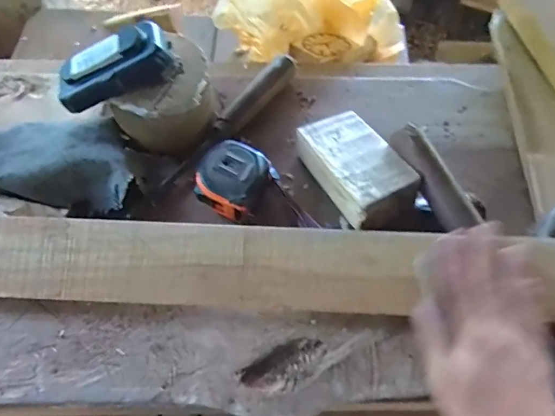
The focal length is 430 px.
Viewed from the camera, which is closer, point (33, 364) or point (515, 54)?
point (33, 364)

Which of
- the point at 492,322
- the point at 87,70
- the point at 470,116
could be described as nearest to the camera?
the point at 492,322

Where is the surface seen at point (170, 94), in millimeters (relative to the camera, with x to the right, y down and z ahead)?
(-96, -101, 376)

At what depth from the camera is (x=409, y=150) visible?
1.223ft

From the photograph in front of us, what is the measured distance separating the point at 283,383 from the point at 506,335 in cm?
15.8

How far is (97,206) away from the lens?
38.8 cm

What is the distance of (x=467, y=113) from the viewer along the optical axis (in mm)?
482

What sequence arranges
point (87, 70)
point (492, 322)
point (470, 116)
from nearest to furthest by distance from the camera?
point (492, 322), point (87, 70), point (470, 116)

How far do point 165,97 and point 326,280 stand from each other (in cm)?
21.1

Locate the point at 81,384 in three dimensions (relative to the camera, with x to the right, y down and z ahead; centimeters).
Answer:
(-14.3, 12.9, 30.5)

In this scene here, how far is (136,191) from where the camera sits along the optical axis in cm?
38.6

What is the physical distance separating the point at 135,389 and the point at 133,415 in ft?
0.406

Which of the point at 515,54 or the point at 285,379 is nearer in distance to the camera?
the point at 285,379

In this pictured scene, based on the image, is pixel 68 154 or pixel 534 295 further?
pixel 68 154

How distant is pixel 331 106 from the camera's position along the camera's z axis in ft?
1.557

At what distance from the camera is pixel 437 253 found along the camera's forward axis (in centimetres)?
32.8

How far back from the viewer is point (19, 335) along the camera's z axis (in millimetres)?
317

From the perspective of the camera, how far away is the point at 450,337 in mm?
303

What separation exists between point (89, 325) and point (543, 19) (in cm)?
57.7

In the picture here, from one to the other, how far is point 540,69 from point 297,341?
1.374ft

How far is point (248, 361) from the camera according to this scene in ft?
1.051

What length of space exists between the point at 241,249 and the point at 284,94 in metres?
0.212

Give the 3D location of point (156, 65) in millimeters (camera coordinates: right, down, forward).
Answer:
(-105, -124, 364)
